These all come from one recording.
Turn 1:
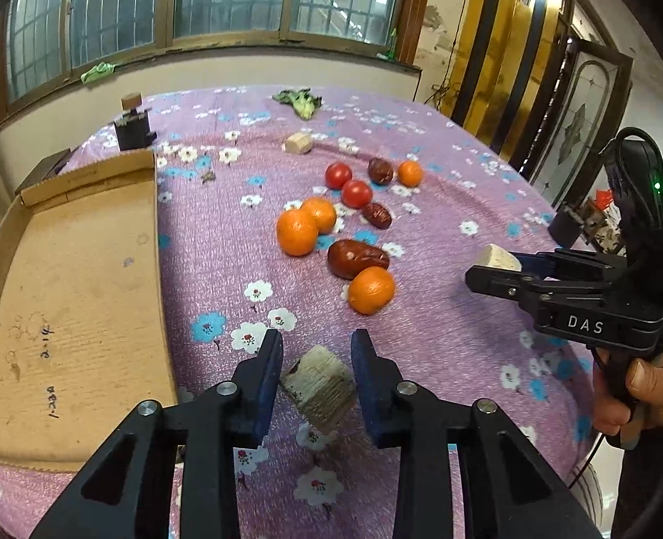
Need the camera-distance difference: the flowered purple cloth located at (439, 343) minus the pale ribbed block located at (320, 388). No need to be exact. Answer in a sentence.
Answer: Relative to the pale ribbed block located at (320, 388), the flowered purple cloth located at (439, 343) is further back by 3in.
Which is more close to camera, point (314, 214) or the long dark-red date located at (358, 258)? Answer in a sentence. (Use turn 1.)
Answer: Between point (314, 214) and the long dark-red date located at (358, 258), the lens is nearest to the long dark-red date located at (358, 258).
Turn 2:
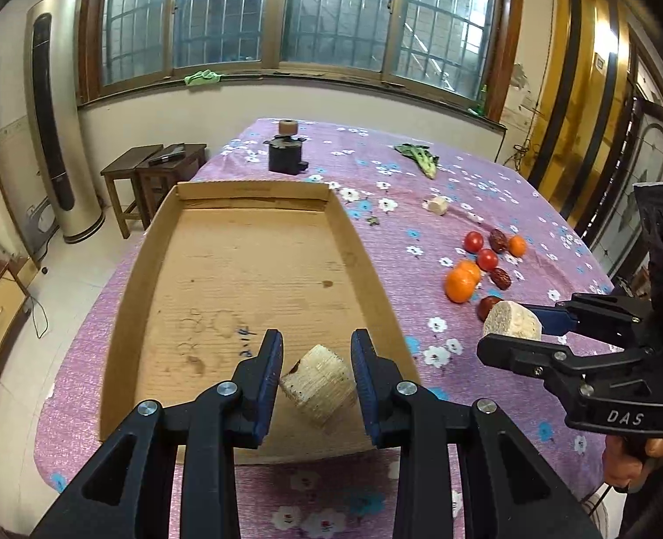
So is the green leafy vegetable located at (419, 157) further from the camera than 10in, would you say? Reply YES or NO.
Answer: YES
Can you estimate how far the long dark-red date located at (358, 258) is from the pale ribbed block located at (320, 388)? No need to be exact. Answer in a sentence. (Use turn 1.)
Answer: The 3D distance between the pale ribbed block located at (320, 388) and the long dark-red date located at (358, 258) comes to 4in.
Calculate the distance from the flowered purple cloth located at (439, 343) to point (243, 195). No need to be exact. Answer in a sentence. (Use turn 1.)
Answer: Going straight from the flowered purple cloth located at (439, 343) to point (243, 195) covers 9in.
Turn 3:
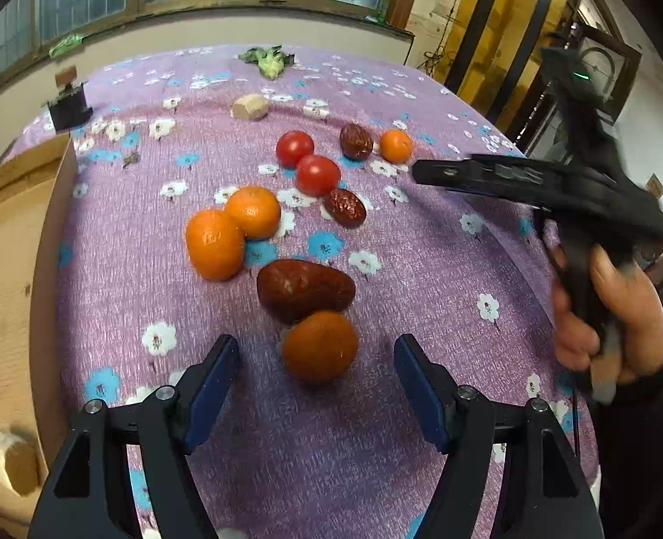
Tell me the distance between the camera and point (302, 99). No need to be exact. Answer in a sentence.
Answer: The picture puts point (302, 99) at a depth of 12in.
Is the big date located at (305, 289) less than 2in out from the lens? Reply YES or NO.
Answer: NO
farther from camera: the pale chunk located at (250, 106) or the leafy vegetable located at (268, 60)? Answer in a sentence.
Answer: Comparing the leafy vegetable located at (268, 60) and the pale chunk located at (250, 106), the more distant object is the leafy vegetable.
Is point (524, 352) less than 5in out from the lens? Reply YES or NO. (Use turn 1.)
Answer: NO
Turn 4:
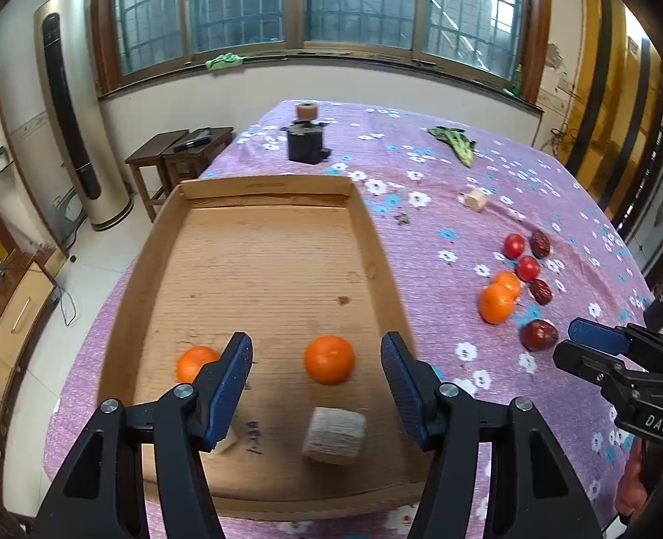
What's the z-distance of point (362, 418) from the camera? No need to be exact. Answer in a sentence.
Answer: In camera coordinates, point (362, 418) has a depth of 6in.
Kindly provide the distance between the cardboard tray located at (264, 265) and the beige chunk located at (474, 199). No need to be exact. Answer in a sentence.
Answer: As the crow flies, the cardboard tray located at (264, 265) to the beige chunk located at (474, 199) is 11in.
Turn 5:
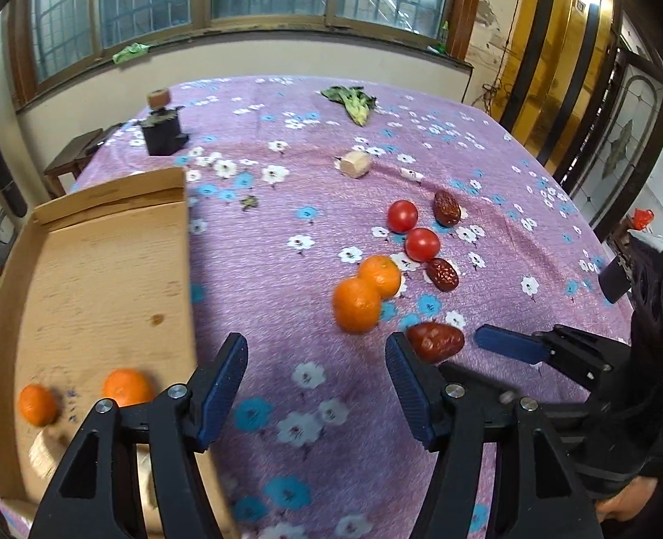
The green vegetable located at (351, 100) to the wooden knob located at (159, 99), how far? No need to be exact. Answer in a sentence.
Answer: The green vegetable located at (351, 100) and the wooden knob located at (159, 99) are 13in apart.
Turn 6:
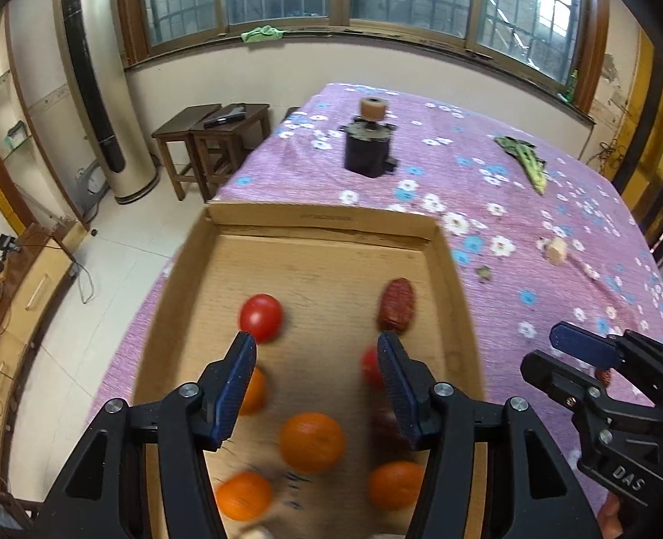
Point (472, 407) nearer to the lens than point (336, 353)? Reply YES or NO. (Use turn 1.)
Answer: YES
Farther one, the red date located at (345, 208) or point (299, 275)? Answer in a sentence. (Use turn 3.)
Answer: When the red date located at (345, 208) and point (299, 275) are compared by camera distance, the farther is the red date located at (345, 208).
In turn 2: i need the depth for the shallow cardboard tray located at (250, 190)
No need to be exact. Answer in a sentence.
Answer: The distance between the lens and the shallow cardboard tray located at (250, 190) is 13in.
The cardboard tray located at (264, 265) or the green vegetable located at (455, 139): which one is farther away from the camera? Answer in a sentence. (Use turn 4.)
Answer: In terms of distance to the camera, between the cardboard tray located at (264, 265) and the green vegetable located at (455, 139) the larger belongs to the green vegetable.
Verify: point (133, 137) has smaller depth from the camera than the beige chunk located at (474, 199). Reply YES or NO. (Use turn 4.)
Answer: NO
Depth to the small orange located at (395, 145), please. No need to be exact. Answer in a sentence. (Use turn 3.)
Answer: Measured from the camera, the small orange located at (395, 145) is 9in away.
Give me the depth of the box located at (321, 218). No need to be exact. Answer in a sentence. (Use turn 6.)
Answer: The box located at (321, 218) is at a depth of 9in.
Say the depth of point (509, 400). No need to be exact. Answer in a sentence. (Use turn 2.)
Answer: The distance from the camera to point (509, 400) is 7in.
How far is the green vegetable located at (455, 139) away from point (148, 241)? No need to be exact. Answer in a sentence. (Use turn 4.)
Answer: In the real scene, the green vegetable located at (455, 139) and point (148, 241) are separated by 23in, point to point.
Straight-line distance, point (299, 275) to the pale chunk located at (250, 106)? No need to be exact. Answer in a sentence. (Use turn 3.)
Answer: The 3D distance between point (299, 275) and the pale chunk located at (250, 106) comes to 8in.
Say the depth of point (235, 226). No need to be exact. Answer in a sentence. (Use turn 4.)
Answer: Measured from the camera, point (235, 226) is 11in away.
